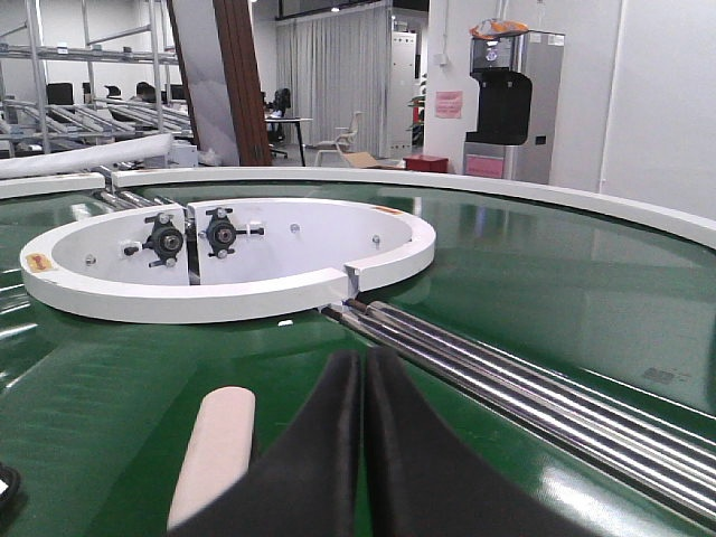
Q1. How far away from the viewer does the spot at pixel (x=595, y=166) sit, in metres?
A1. 3.514 metres

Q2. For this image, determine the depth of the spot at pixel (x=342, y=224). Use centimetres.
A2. 114.6 centimetres

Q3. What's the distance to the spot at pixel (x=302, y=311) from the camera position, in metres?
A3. 0.680 metres

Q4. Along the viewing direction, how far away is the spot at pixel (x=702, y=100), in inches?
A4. 118.7 inches

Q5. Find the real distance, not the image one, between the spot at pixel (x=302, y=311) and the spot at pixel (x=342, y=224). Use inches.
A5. 19.1 inches

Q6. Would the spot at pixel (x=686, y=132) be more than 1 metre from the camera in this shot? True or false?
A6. true

